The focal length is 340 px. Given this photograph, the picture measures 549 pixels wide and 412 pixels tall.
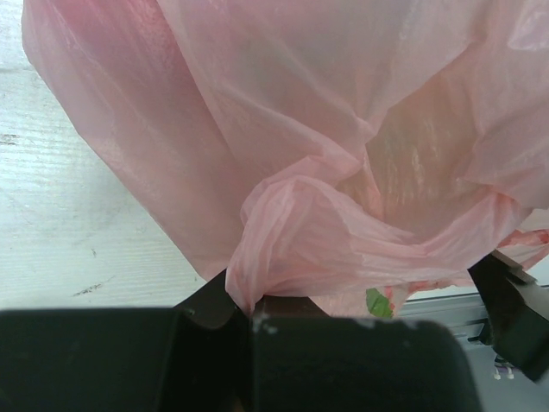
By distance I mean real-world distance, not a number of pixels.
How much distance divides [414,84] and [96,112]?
175mm

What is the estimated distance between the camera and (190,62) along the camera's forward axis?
17.9 centimetres

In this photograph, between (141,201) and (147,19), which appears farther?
(141,201)

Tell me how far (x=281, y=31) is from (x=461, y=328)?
40.5 centimetres

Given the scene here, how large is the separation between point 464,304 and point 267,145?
0.34 metres

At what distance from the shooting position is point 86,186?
0.20 meters

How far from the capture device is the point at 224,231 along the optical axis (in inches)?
8.09

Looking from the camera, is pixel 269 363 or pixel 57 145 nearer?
pixel 269 363

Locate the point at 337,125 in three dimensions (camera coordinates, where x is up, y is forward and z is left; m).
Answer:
(0.045, 0.192, -0.035)

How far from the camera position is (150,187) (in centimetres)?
19.9

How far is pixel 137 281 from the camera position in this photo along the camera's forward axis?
0.779ft

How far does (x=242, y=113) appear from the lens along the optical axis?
0.610 ft

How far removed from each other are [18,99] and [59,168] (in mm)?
40

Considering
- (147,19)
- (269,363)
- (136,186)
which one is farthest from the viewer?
(136,186)

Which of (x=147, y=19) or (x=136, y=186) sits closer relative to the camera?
(x=147, y=19)

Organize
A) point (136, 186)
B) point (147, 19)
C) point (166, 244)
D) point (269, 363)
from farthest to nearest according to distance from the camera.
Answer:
point (166, 244)
point (136, 186)
point (147, 19)
point (269, 363)

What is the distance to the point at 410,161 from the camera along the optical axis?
7.57 inches

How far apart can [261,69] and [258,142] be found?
0.127ft

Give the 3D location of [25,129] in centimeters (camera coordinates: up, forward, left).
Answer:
(4.1, 17.9, 13.3)

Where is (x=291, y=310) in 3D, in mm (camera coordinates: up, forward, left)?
(-24, 78, -4)

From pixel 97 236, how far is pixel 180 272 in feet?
0.20

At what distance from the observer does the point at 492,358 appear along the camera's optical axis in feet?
1.54

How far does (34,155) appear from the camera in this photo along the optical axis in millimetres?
185
